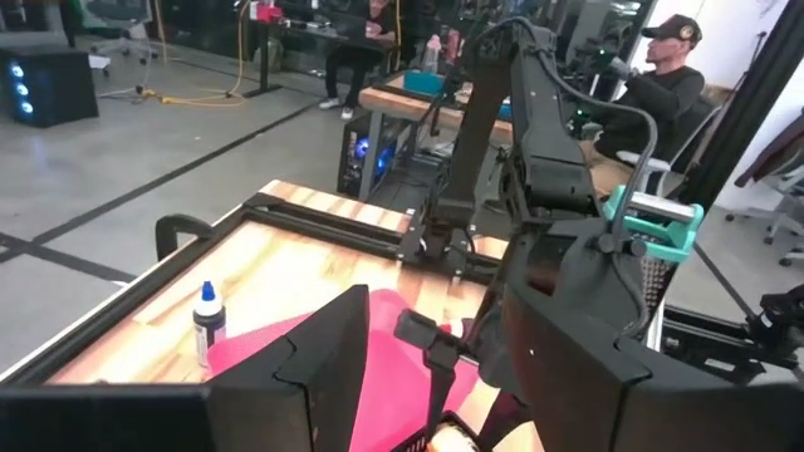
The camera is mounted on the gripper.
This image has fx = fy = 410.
the blue cap horizontal side vs hand: left
sensor-to-blue cap distance (centimeters): 45.5
